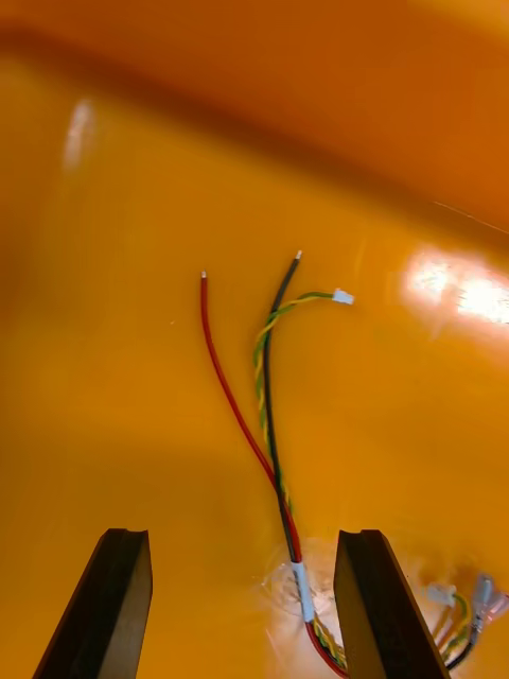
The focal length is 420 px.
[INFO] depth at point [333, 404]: 0.137 m
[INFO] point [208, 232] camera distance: 0.128 m
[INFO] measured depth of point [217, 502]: 0.141 m
